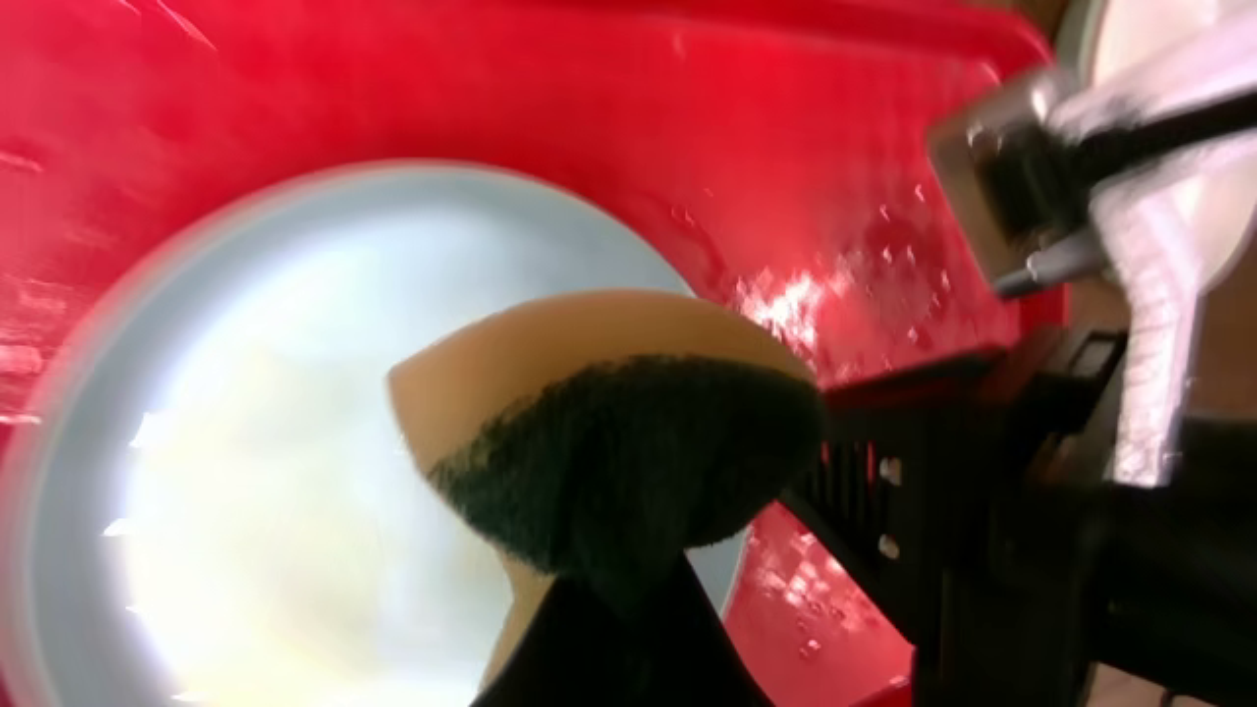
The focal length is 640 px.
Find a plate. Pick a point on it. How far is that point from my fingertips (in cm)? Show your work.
Where the fingertips would meet: at (624, 581), depth ≈ 9.5 cm
Plate: at (258, 452), depth ≈ 16.1 cm
Ahead = object depth - fingertip depth = 16.1 - 9.5 = 6.6 cm
Right of the fingertips ≈ -9.4 cm
Down from the fingertips ≈ -0.9 cm
Straight-line distance = √(ahead² + right² + down²) = √(6.6² + (-9.4)² + (-0.9)²) = 11.5 cm
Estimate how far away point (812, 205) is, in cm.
23.2
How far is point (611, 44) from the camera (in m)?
0.194
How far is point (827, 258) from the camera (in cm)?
23.8
